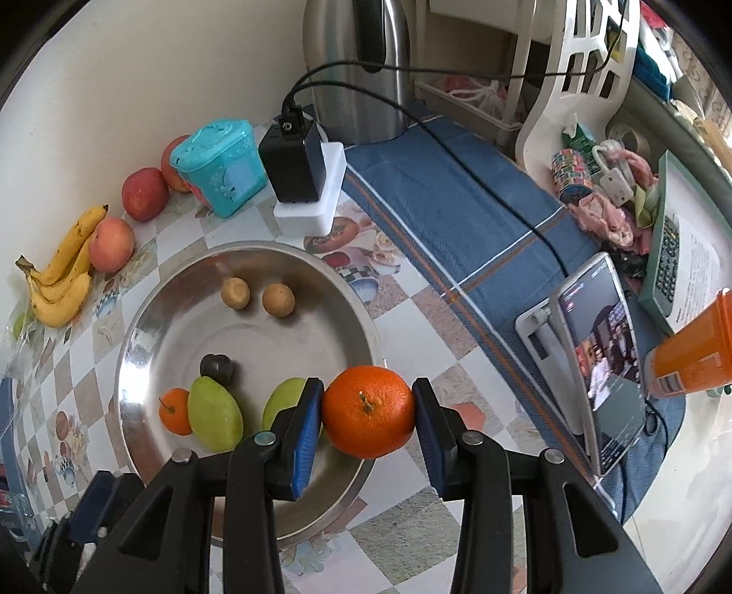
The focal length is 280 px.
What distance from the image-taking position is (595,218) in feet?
0.721

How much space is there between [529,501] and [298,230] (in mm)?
252

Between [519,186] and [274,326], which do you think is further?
[519,186]

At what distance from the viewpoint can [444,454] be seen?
69mm

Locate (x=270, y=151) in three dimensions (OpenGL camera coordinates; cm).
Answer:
(-6.9, 12.0, -17.3)

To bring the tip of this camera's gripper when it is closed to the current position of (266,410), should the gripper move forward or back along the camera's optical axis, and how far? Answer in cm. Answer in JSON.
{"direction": "forward", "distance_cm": 3.2}

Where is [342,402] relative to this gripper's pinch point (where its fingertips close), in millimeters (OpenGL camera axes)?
(-9, 3, 27)

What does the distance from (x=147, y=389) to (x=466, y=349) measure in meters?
0.275

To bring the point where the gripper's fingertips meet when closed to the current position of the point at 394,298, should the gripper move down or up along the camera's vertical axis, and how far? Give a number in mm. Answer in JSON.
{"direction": "up", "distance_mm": 49}

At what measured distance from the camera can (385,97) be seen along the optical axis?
0.852ft

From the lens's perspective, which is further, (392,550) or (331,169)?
(331,169)

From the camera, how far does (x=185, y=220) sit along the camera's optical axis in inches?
10.92

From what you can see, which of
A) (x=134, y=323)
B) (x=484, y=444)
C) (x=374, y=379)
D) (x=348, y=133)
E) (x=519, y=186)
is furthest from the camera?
(x=348, y=133)

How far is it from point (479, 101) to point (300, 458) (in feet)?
1.691

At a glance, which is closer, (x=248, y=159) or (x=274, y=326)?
(x=274, y=326)

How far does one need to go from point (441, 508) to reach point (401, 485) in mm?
34

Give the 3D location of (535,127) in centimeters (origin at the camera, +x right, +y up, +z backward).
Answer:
(20.9, 22.9, -24.0)

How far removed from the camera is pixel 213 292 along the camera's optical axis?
22.6cm

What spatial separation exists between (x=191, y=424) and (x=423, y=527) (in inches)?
6.98

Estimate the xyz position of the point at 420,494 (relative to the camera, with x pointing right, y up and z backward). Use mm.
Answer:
(38, -122, -160)

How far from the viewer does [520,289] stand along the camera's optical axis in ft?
0.707

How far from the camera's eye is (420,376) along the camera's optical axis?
0.633 feet

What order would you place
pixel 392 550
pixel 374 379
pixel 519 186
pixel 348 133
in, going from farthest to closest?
pixel 348 133, pixel 519 186, pixel 392 550, pixel 374 379

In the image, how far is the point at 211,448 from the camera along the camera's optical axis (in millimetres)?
157

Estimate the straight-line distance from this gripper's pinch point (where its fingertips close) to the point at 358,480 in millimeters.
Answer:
60

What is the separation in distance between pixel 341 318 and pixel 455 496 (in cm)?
14.6

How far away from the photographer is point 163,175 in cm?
26.8
